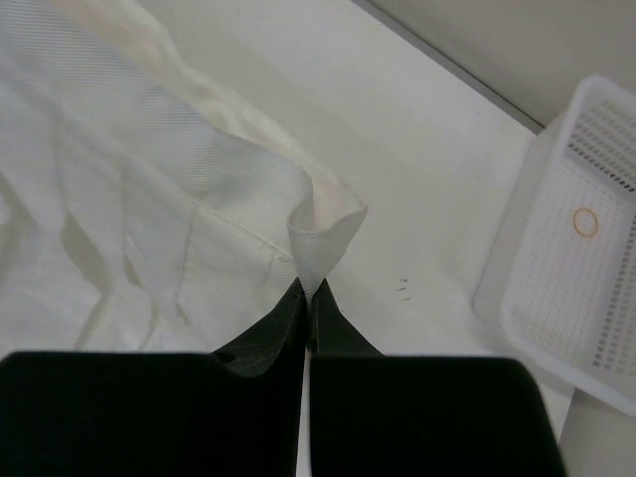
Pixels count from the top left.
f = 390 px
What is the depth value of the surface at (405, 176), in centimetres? 49.1
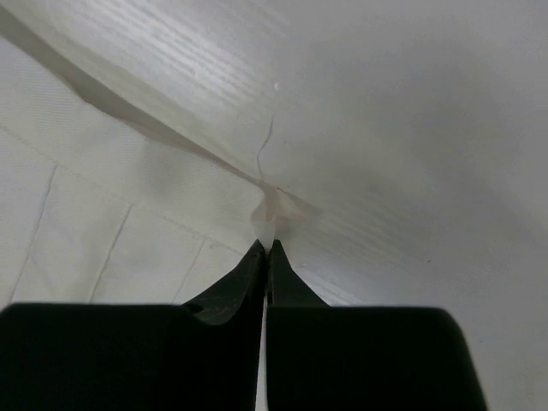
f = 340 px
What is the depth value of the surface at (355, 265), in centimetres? 17.0
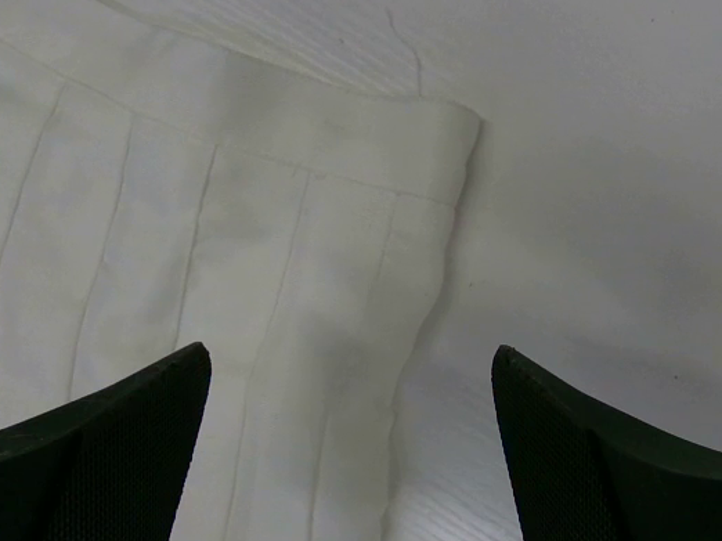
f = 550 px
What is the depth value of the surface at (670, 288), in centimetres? 19.4
